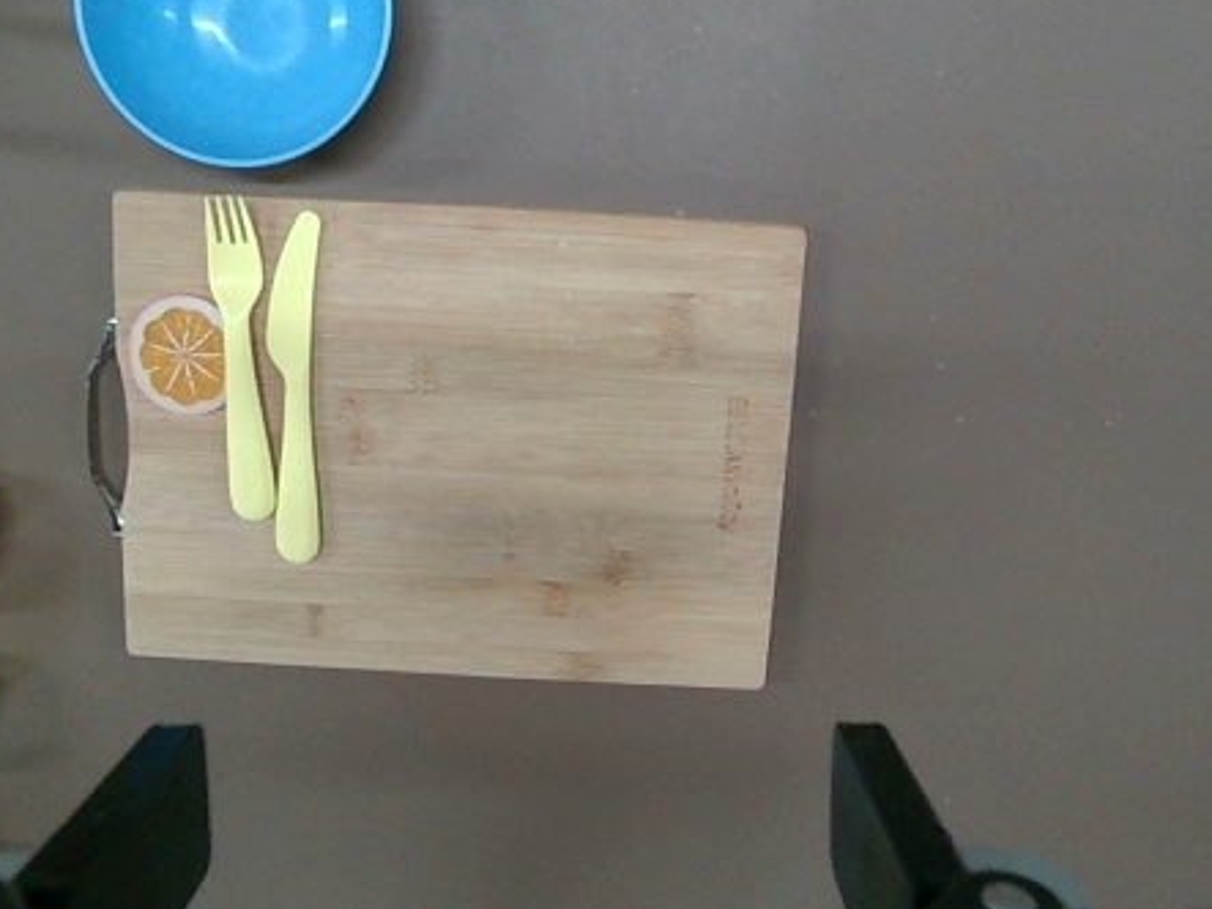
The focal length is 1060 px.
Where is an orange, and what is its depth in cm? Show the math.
Position in the image: (176, 360)
Endpoints: (176, 297), (176, 412)
Size in pixels = 412 - 297 = 115 px
Actual size ≈ 5.6 cm
Depth = focal length × actual size / size in pixels = 1060 × 5.6 / 115 = 51.6 cm
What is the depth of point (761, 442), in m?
0.517
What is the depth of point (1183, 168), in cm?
50.4
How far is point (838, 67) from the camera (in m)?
0.497
